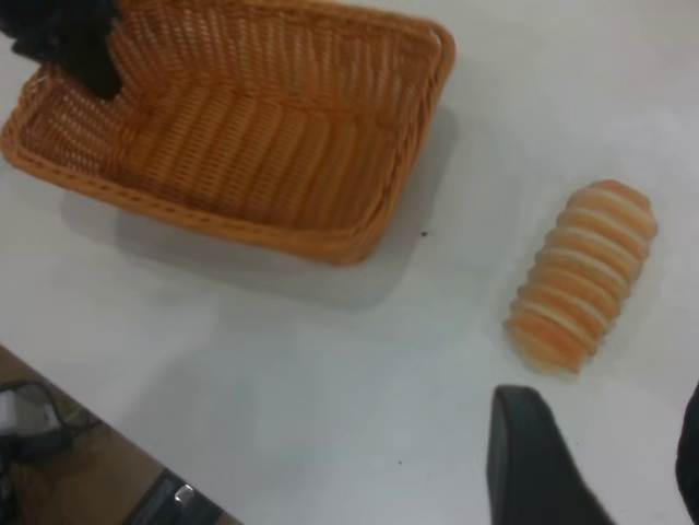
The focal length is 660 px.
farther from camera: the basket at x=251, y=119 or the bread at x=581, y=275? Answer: basket
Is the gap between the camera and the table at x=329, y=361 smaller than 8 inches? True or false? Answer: false
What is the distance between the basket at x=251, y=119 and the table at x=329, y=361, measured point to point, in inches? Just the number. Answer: 9.0
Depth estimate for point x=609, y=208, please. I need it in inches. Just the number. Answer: 17.9
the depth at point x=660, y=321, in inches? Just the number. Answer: 17.8
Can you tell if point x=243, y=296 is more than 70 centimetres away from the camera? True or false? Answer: false
